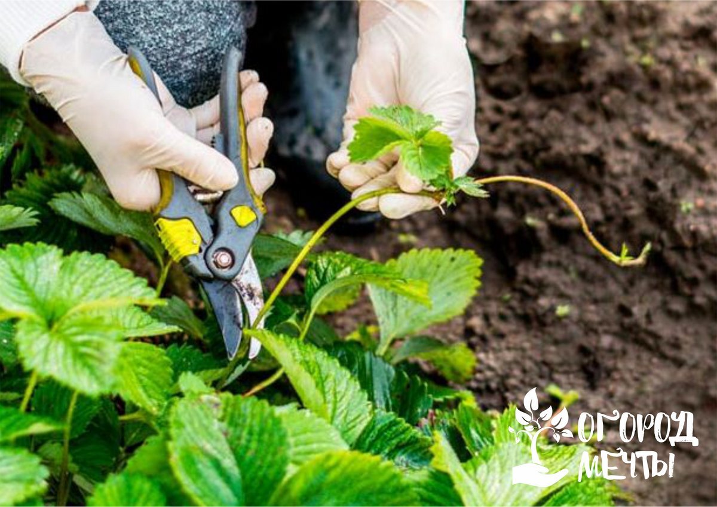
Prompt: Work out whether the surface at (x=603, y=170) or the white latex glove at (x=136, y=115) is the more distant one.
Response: It would be the surface at (x=603, y=170).

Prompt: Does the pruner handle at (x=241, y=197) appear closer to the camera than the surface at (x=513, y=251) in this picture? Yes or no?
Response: Yes

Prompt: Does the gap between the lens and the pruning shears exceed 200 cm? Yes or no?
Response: No

